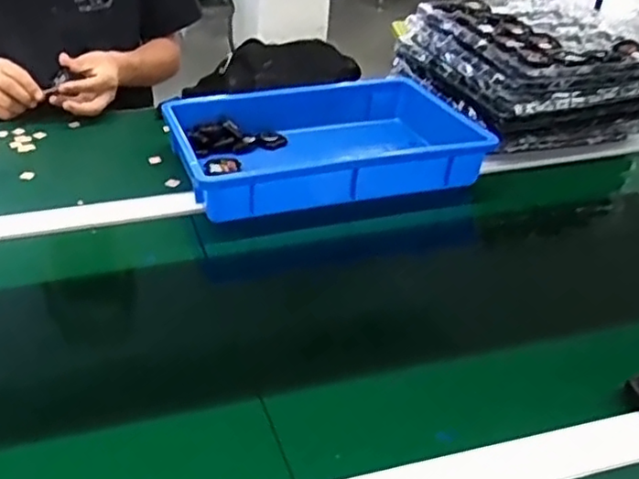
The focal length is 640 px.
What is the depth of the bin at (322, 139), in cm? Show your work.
Edge pixels: (182, 166), (493, 134)
Physical span ≈ 41.0 cm
Span in pixels = √((493 - 182)² + (166 - 134)²) = 313 px
Distance from the camera = focal length · physical span / span in pixels = 640 · 41.0 / 313 = 83.8 cm
